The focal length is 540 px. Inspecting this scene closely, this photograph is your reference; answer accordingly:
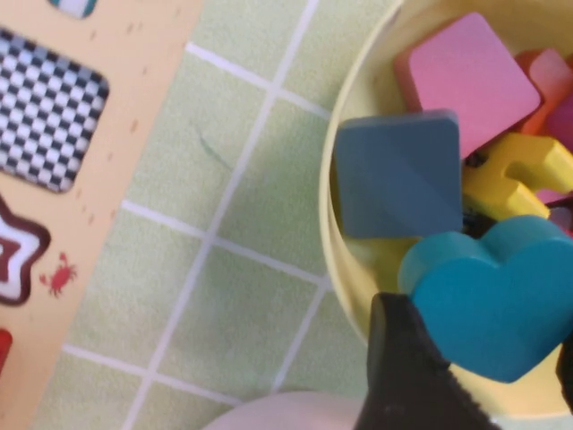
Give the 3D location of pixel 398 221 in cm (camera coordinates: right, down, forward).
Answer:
(3.0, 0.0, 14.6)

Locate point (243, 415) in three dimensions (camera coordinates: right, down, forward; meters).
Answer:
(-0.014, 0.063, 0.178)

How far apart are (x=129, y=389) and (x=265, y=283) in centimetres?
5.6

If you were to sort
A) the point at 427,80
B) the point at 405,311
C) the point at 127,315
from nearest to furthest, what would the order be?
the point at 405,311, the point at 427,80, the point at 127,315

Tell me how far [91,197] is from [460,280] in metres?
0.108

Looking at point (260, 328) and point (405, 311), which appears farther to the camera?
point (260, 328)

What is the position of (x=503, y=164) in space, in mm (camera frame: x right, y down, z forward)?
(57, -15, 145)

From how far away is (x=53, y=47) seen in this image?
0.494 ft

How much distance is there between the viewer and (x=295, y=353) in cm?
18.2

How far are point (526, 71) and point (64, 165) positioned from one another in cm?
13.2

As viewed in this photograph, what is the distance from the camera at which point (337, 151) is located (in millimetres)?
141

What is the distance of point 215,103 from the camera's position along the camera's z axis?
0.162 m

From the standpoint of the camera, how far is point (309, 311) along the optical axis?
0.589 feet

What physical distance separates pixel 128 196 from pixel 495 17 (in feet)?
0.379

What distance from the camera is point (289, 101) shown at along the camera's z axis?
6.46 inches

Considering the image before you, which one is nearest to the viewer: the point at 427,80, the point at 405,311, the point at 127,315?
the point at 405,311

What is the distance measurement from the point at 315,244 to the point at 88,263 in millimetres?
70

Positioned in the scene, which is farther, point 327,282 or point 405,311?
point 327,282

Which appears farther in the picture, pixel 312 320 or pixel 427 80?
pixel 312 320

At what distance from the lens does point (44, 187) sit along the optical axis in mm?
158

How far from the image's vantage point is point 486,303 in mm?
110

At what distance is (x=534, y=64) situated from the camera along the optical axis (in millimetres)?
147
